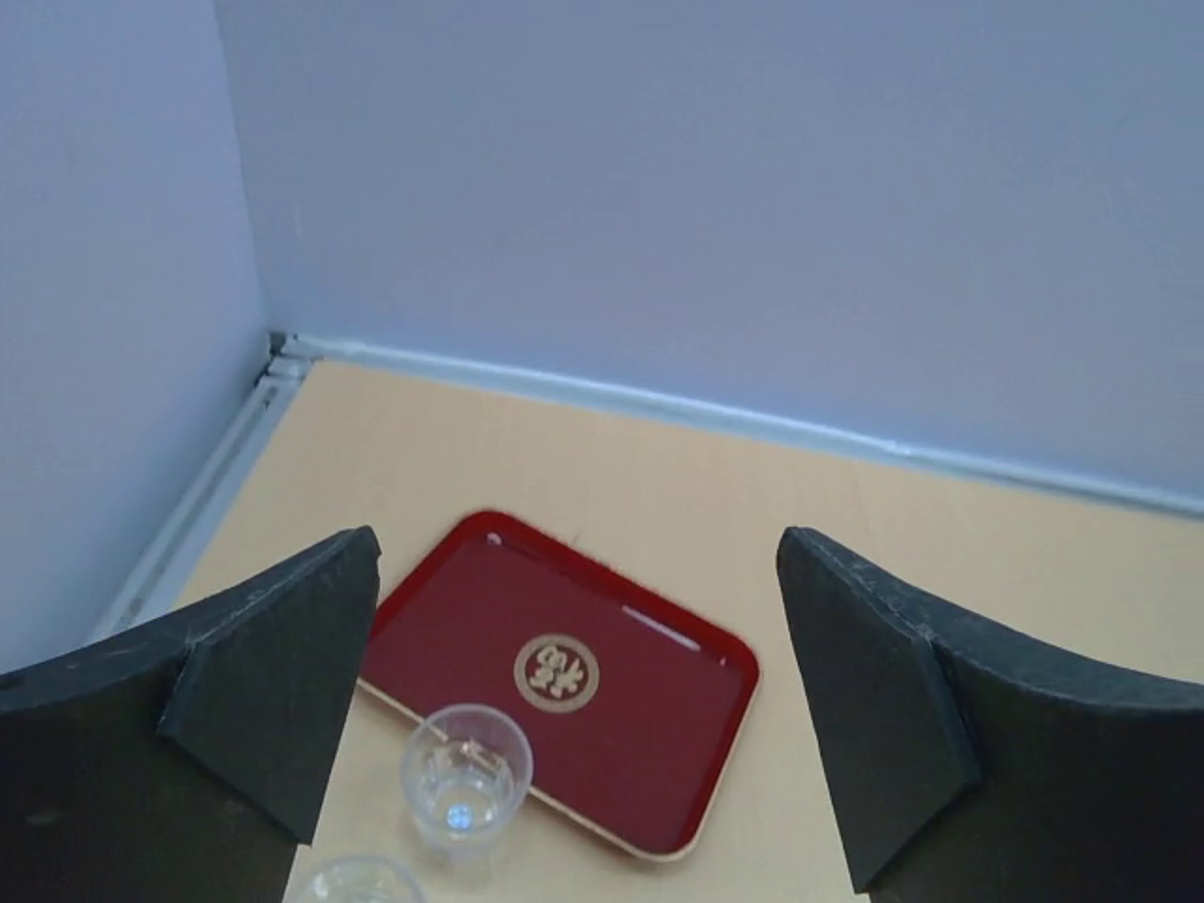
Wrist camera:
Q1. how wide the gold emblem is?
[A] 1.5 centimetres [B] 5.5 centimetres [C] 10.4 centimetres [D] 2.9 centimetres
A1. B

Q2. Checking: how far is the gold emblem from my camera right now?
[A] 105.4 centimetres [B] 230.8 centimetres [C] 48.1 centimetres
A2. C

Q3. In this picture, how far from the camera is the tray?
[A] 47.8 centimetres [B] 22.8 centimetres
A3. A

